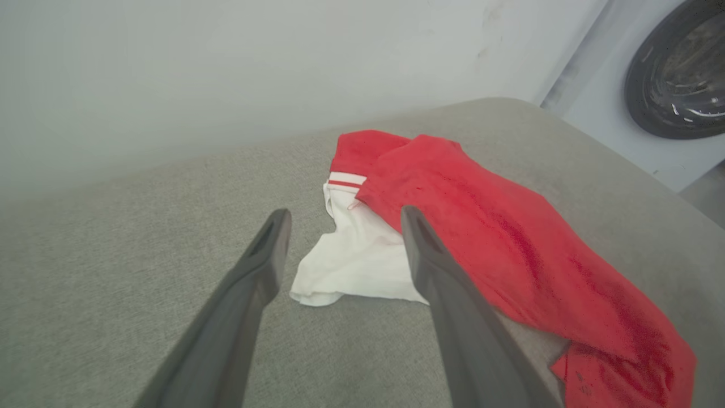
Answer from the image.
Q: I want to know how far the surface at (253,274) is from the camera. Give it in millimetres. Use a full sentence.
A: Along the camera's viewing axis, the surface at (253,274) is 74 mm out.
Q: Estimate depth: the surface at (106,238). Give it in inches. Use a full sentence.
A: The surface at (106,238) appears at a camera distance of 8.5 in.
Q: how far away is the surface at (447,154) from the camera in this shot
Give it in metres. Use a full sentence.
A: Seen from the camera, the surface at (447,154) lies at a depth of 0.234 m.
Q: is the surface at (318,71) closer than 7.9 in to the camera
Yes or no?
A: No
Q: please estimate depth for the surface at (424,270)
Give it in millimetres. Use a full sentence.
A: The camera is separated from the surface at (424,270) by 79 mm.
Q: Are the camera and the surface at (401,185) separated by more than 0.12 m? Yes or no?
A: Yes
